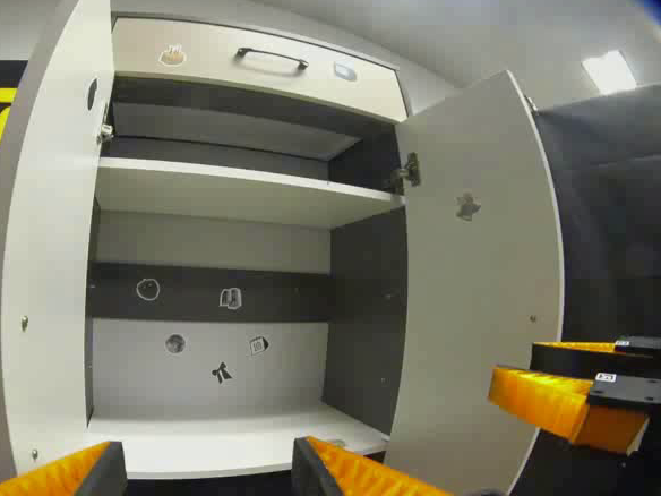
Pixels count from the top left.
**How far does the open cabinet at <226, 445> lie from the point of view of this shot? Round it.**
Roughly 46 cm.

**The spot at pixel <179, 114> or the spot at pixel <24, 325>, farther from camera?**
The spot at pixel <179, 114>.

**What's farther from the viewpoint: the spot at pixel <212, 481> or the spot at pixel <143, 162>?**
That would be the spot at pixel <212, 481>.

